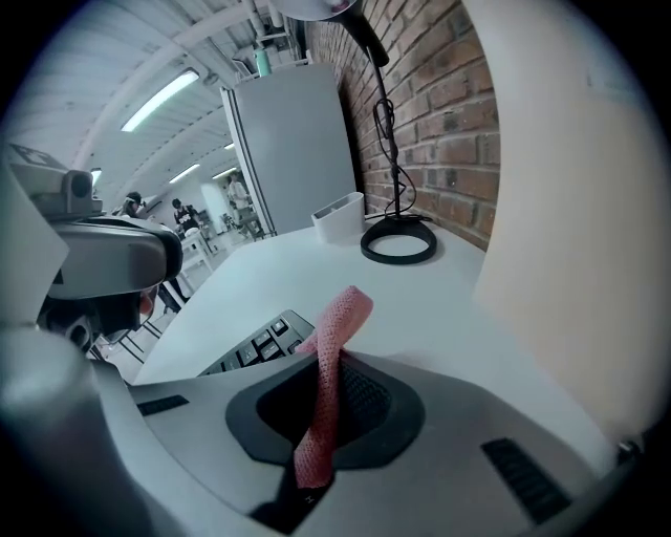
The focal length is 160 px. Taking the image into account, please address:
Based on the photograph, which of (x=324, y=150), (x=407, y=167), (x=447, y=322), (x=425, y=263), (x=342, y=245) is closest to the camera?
(x=447, y=322)

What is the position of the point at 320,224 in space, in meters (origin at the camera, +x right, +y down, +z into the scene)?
(-0.032, -0.107, 0.343)

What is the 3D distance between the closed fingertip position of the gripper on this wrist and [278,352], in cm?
4.9

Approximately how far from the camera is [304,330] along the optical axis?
14.2cm

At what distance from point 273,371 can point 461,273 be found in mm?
248

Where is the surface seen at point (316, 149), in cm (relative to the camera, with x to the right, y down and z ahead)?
(-8.9, -59.0, 64.2)

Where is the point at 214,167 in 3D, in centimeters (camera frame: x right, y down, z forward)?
(-305.7, -268.6, 300.2)

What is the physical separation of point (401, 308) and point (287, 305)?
0.147 meters

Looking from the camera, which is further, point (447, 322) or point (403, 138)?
point (403, 138)

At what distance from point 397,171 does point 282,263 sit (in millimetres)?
321

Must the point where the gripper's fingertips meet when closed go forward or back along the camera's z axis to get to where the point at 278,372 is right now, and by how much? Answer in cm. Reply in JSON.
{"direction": "back", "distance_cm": 3.6}

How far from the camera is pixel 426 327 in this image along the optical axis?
141 mm

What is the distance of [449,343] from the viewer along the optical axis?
0.121 m

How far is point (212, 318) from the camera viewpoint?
0.222m

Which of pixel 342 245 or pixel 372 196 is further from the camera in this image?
pixel 372 196

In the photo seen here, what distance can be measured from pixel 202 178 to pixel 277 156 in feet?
14.450

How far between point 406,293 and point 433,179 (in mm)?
307

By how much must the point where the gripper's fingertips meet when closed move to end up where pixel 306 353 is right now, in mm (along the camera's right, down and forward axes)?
(-11, -1, -12)

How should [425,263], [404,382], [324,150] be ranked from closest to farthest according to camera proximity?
[404,382] < [425,263] < [324,150]

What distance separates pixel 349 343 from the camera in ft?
0.482

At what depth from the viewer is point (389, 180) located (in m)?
0.530

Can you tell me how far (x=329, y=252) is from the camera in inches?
12.68

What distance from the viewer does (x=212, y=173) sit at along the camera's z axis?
10.085 ft

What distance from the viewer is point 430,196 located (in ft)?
1.114

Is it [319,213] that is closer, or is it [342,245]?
[342,245]

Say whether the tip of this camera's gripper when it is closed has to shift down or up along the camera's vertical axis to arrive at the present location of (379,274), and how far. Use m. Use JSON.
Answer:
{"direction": "up", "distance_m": 0.051}

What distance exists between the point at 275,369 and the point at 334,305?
0.056 meters
